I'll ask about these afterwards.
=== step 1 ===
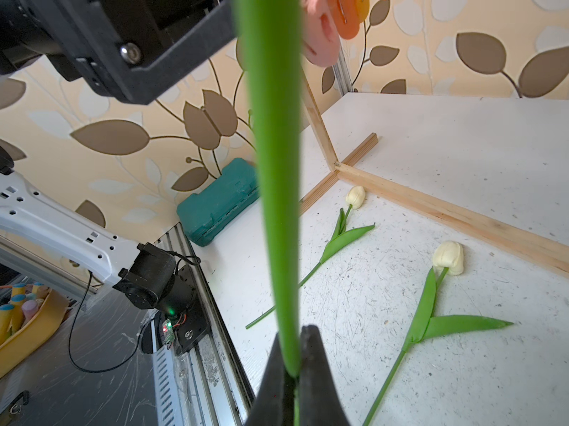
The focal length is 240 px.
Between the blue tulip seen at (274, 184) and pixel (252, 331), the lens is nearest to the blue tulip seen at (274, 184).
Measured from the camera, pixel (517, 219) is 0.322 m away.
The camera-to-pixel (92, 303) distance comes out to 0.689 m.
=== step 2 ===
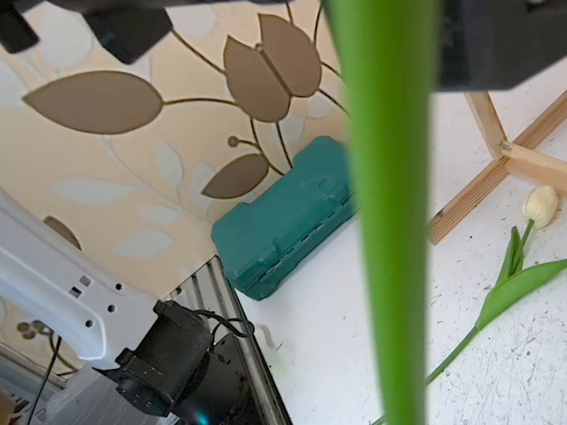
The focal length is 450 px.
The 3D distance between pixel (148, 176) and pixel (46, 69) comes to 0.171 m.
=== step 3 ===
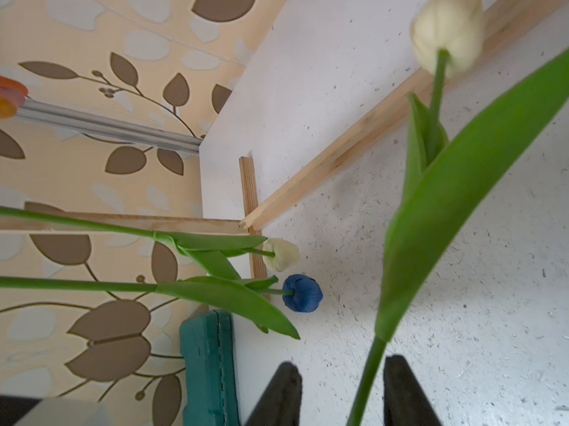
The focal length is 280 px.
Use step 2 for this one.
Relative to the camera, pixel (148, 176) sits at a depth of 0.755 m.
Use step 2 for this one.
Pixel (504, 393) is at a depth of 0.341 m.
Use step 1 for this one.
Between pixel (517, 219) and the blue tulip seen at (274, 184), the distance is 0.432 m.
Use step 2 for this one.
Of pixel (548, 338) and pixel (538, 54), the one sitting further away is pixel (548, 338).
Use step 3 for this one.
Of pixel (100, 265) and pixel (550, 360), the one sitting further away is pixel (100, 265).
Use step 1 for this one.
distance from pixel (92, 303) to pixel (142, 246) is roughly 0.415 m
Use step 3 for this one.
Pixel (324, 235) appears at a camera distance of 0.386 m.
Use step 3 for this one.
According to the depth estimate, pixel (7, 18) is 0.569 m from the camera.
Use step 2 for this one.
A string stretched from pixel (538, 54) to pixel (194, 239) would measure 0.760 m.
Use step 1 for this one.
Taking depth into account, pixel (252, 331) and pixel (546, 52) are 0.676 m apart.
